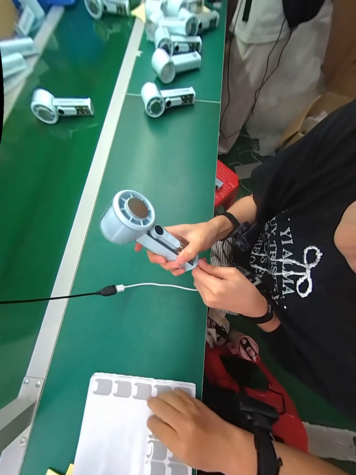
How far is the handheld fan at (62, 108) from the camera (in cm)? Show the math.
Edges: (30, 103), (93, 115)
True size: about 18.3 cm
Size in the image = sqrt((93 - 30)^2 + (115 - 103)^2) = 64 px
Focal length: about 160 px
Distance from the camera = focal length * true size / size in the image = 160 * 18.3 / 64 = 45.8 cm
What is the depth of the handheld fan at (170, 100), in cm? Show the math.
Edges: (140, 95), (194, 101)
True size: about 15.5 cm
Size in the image = sqrt((194 - 140)^2 + (101 - 95)^2) = 54 px
Distance from the camera = focal length * true size / size in the image = 160 * 15.5 / 54 = 45.9 cm
